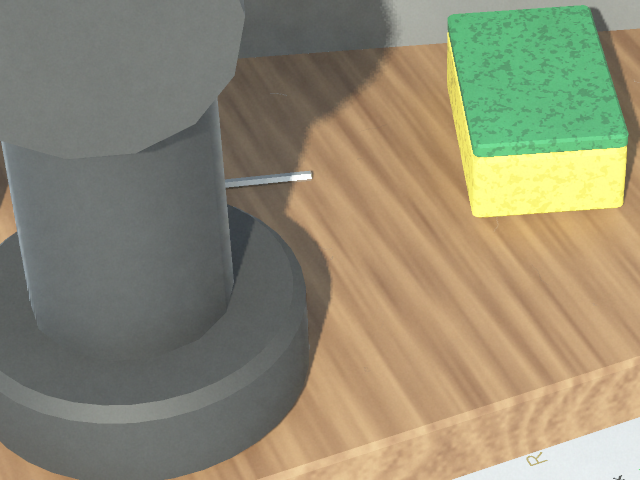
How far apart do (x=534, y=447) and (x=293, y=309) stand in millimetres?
100

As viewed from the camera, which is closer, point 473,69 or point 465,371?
point 465,371

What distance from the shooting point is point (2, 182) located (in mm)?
759

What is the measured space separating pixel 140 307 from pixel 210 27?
11.6 cm

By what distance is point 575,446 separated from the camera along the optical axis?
152.9cm

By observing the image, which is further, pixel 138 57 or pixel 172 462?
pixel 172 462

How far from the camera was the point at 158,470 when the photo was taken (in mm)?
628

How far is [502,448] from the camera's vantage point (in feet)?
2.199

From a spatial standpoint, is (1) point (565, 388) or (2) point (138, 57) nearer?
(2) point (138, 57)

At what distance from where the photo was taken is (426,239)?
2.372 feet

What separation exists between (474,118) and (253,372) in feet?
0.488

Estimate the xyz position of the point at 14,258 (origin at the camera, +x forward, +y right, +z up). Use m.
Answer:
(0.670, -0.103, -0.006)

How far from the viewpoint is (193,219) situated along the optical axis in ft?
1.991

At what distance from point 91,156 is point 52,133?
13mm

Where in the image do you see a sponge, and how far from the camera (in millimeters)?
(535,112), 721 millimeters

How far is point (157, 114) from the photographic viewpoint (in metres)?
0.551

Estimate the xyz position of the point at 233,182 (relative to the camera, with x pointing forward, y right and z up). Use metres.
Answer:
(0.748, -0.033, 0.022)

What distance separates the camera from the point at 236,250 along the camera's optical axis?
2.193 ft
